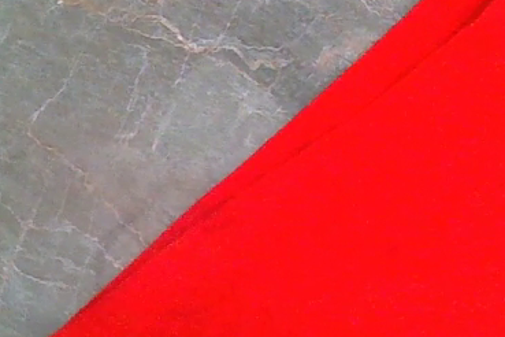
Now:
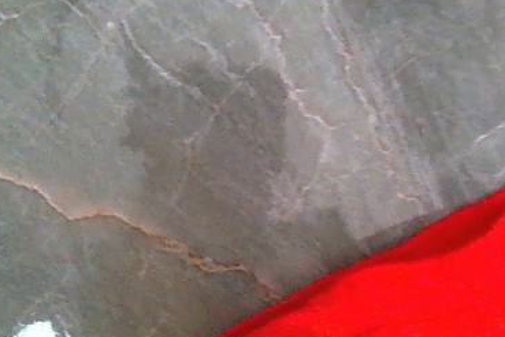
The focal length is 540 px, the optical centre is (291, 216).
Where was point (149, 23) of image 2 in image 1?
[25, 259]
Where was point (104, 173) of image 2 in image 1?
out of view
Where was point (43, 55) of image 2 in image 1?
out of view
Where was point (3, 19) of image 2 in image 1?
out of view
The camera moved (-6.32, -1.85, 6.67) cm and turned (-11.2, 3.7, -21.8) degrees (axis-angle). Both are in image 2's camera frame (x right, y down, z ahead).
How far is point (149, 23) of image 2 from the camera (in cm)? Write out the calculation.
Match in image 1: (25, 259)
Lens distortion: small
With the camera's turn undone = (25, 259) rotated by (11.2, -3.7, 21.8) degrees = (-2, 40)
Disparity in x = -2 − 149 = -151 px
Pixels from centre = -2 − 291 = -293 px
Depth = (focal length × move right − pixels from centre × move ahead) ÷ disparity = (540 × (-6.32) − (-293) × 6.67) ÷ (-151) = (-3412.8 − (-1954.31)) ÷ (-151) = -1458.49 ÷ (-151) = 9.7 cm
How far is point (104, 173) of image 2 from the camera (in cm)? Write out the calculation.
Match in image 1: out of view, so can't triangulate
Depth ≈ 9.8 cm
